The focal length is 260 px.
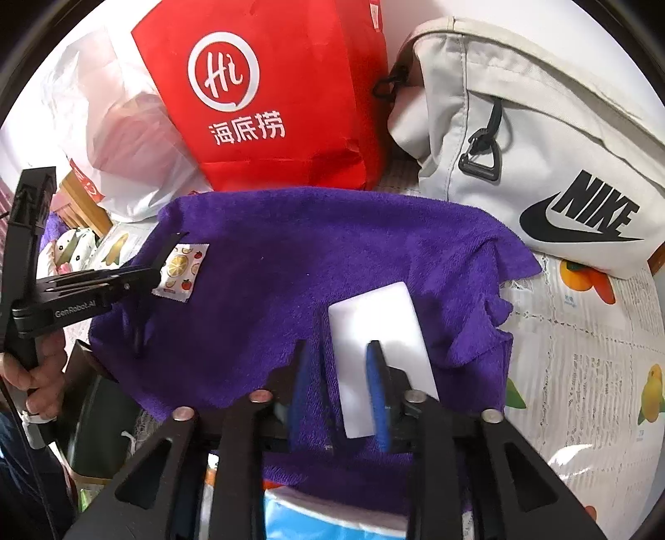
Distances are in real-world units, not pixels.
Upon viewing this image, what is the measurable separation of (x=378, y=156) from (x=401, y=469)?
0.254 m

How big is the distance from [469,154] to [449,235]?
0.065 metres

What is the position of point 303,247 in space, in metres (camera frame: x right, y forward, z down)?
(-0.030, 0.218, -0.030)

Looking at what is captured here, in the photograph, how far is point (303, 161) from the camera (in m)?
0.216

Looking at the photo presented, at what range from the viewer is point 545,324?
15.2 cm

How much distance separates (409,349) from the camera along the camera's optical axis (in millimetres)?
122

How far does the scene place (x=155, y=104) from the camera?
0.752ft

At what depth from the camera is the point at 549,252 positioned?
16.9cm

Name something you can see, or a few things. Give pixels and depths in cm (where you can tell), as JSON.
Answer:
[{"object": "pale grey fabric Nike bag", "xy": [540, 146]}, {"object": "white rectangular foam sponge block", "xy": [380, 328], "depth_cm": 13.4}]

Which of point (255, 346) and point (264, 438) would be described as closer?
point (264, 438)

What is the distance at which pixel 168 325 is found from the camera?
0.652 ft

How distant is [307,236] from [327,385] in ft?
0.422

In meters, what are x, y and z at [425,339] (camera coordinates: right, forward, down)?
(0.055, 0.153, 0.036)

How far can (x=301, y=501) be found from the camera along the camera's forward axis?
78 mm

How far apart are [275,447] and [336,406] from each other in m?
0.088

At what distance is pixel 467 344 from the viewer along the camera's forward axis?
13.0 centimetres

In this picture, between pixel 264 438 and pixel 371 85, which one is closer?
pixel 264 438

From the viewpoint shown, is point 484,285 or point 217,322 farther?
point 217,322
